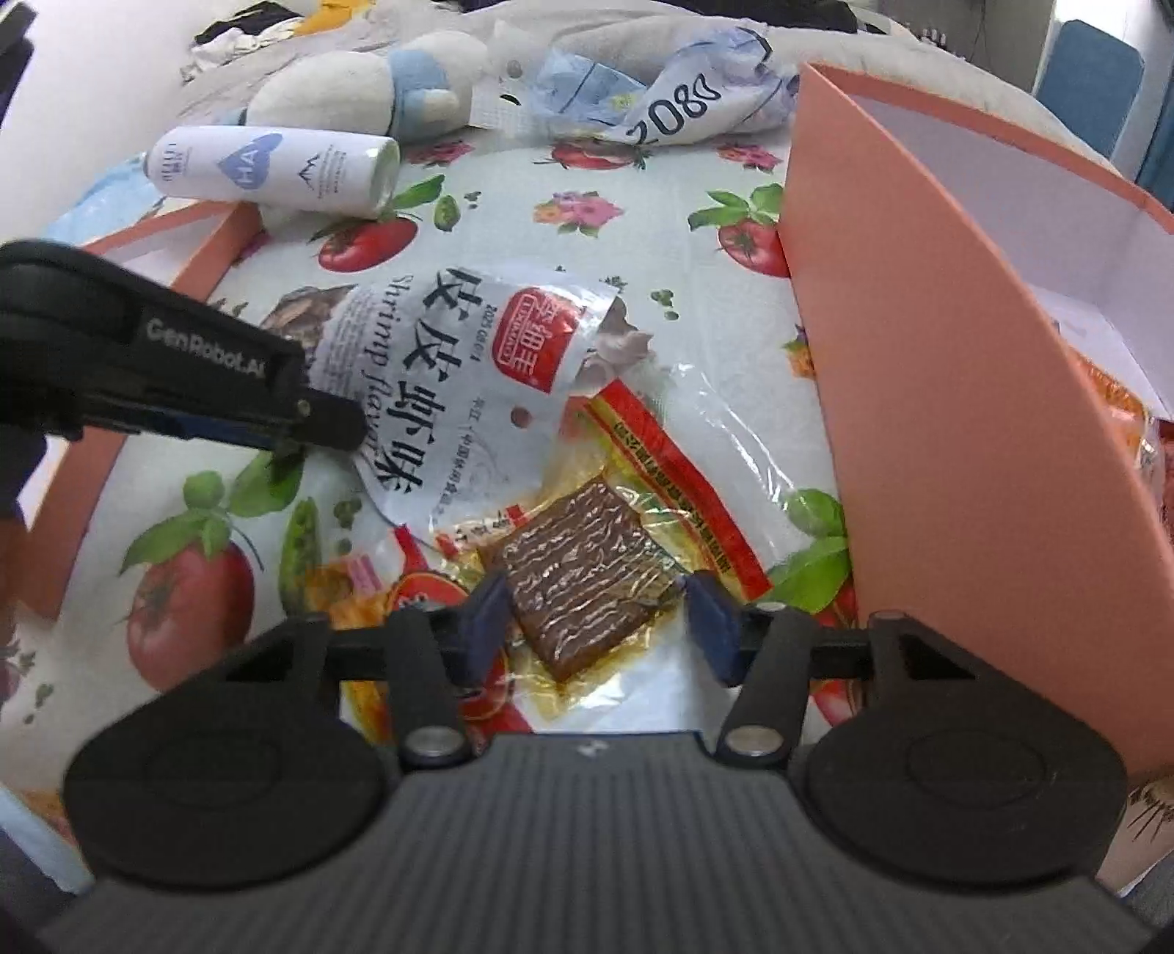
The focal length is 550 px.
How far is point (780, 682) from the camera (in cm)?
7.0
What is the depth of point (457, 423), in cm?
18.6
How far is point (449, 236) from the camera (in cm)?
30.9
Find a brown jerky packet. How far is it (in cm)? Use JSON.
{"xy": [588, 577], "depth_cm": 15.6}
